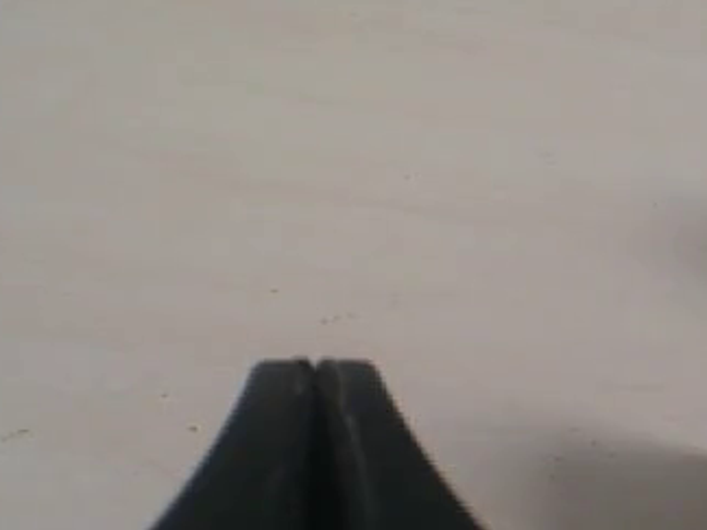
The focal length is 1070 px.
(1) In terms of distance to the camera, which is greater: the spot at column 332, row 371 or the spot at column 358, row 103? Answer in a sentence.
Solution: The spot at column 358, row 103 is the farther one.
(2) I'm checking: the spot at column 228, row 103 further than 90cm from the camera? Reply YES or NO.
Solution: NO
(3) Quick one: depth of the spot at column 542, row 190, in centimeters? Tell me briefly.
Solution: 46.5cm, roughly.
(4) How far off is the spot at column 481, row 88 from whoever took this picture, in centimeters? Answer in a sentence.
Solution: It's roughly 52.3cm from the lens.
